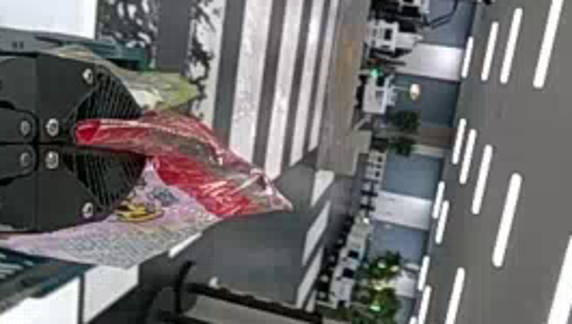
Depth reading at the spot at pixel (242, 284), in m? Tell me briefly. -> Roughly 4.31 m from the viewpoint.
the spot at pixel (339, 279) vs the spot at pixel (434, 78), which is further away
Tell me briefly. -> The spot at pixel (434, 78), I'd say.
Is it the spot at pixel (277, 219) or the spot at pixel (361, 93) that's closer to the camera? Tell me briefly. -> It's the spot at pixel (277, 219).
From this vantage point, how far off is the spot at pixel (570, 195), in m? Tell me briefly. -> The depth is 4.15 m.
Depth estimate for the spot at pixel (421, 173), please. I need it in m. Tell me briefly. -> 14.54 m or so.
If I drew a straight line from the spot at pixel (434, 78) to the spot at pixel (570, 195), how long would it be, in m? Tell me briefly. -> My estimate is 10.48 m.
